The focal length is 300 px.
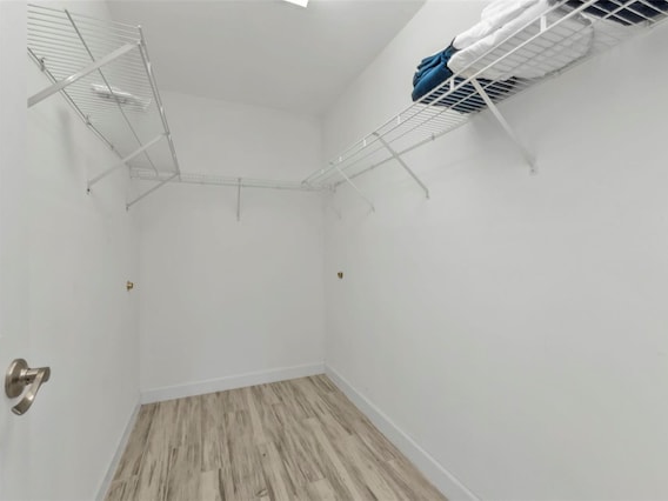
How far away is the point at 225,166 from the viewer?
2677 mm

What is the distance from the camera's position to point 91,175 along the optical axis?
1404mm

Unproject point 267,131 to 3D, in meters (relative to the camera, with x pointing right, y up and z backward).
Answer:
(-0.62, 1.12, -2.83)

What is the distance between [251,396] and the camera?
254cm

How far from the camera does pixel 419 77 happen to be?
1.23m

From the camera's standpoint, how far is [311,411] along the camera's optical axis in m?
2.30

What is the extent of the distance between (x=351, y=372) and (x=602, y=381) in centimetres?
182

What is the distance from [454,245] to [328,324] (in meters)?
1.74

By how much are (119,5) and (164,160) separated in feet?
3.24

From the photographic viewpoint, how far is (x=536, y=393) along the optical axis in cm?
113

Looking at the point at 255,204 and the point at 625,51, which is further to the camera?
the point at 255,204

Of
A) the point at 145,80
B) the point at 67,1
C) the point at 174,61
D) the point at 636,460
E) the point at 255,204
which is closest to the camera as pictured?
the point at 636,460

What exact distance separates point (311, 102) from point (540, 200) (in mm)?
2240

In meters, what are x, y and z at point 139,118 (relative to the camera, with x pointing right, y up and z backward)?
(-0.96, 0.65, -1.50)

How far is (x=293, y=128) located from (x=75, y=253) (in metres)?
2.18

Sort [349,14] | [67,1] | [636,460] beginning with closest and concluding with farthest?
[636,460] < [67,1] < [349,14]

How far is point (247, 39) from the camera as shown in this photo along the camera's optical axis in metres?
1.93

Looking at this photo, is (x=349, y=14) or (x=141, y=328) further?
(x=141, y=328)

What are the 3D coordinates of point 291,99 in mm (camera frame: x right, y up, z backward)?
(-379, 1344, -2686)

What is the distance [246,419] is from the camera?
2205mm

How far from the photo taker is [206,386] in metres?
2.60

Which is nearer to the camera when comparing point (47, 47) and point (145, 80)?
point (47, 47)

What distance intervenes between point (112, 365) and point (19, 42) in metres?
1.65
